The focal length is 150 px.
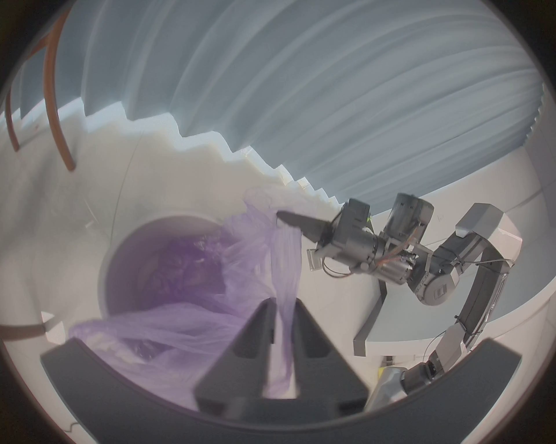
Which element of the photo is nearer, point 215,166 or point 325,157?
point 215,166

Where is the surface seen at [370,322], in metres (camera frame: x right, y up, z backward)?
(0.811, -0.886, -1.043)

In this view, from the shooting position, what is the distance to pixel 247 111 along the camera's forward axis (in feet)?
1.491

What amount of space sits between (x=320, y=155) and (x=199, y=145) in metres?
0.550

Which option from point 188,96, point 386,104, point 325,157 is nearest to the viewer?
point 188,96

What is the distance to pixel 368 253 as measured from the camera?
194 millimetres

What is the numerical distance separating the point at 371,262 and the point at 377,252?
0.018 metres

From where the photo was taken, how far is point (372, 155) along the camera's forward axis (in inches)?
28.20

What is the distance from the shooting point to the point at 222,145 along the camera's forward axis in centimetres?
58.8

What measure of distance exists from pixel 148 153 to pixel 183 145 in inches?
5.30

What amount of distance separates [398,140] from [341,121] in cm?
40.0

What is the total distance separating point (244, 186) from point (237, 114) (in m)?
0.284

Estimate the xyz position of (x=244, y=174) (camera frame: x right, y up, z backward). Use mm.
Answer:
(-147, 209, -625)

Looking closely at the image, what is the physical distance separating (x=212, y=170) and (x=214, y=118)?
203 millimetres

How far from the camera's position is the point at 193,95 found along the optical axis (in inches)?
12.57

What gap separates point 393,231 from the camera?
0.186 meters

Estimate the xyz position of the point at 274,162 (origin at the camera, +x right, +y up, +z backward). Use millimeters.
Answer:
(-19, 300, -709)

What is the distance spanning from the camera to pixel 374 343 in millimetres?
757

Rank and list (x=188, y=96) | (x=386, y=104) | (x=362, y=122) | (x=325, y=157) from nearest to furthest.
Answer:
(x=188, y=96), (x=386, y=104), (x=362, y=122), (x=325, y=157)

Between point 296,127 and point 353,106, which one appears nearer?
point 353,106

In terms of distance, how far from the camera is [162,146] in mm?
399

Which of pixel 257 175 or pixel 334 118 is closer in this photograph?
pixel 334 118

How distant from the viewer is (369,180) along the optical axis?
0.958m
